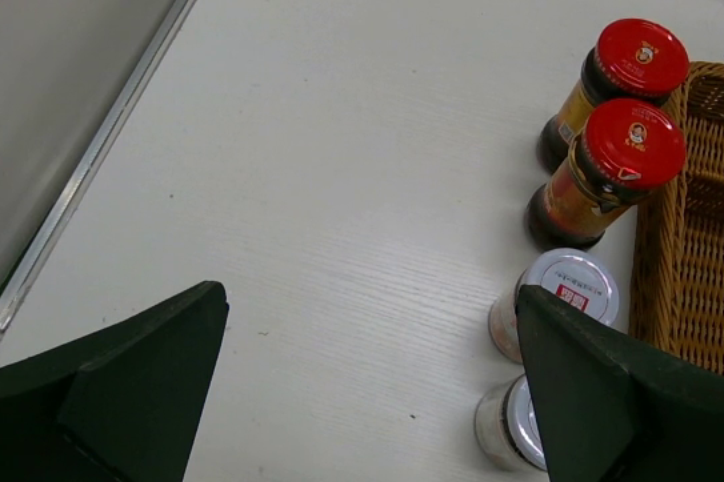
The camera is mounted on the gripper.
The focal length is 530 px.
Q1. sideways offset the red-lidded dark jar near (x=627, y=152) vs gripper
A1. Right: 15.4 centimetres.

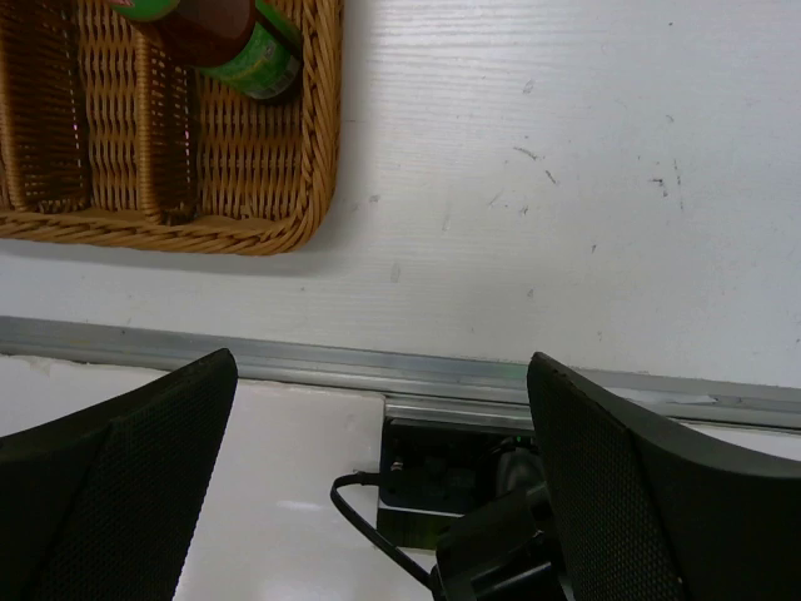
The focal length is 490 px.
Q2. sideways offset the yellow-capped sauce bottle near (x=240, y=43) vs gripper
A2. Left: 7.0 centimetres.

